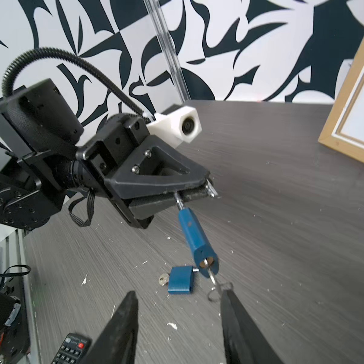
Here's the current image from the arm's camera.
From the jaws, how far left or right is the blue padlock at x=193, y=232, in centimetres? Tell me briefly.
Roughly 1.0 centimeters right.

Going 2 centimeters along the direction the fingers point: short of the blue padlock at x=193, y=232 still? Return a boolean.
true

